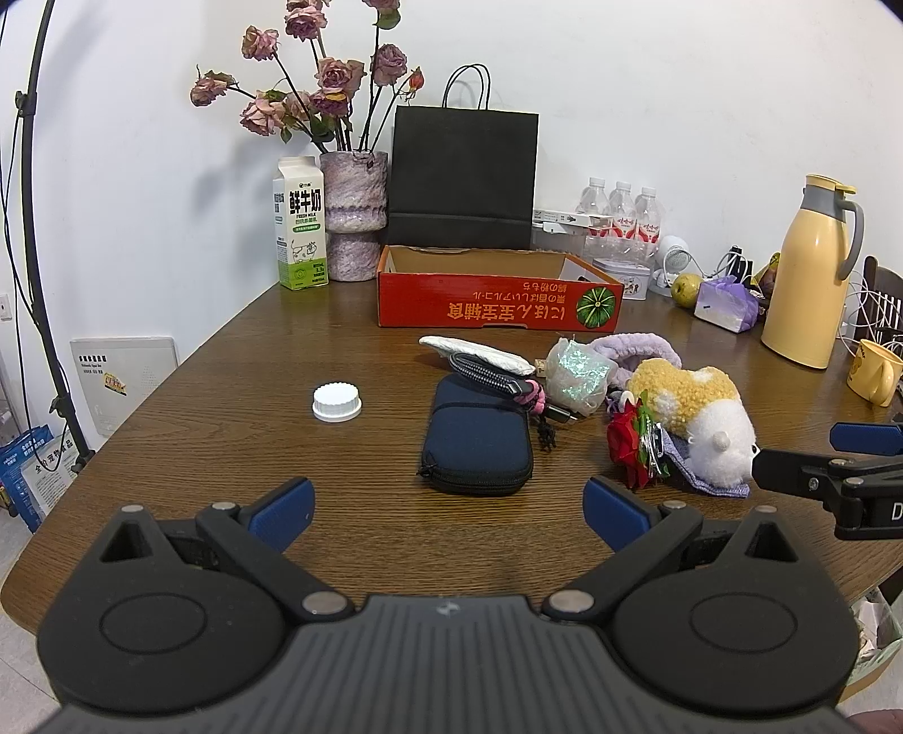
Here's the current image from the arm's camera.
Could you estimate the x, y, z coordinates of the dark pouch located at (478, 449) relative to the camera? I'd like them in cm, and the axes are x right, y down, z forward.
Answer: (1.9, 4.6, 26.7)
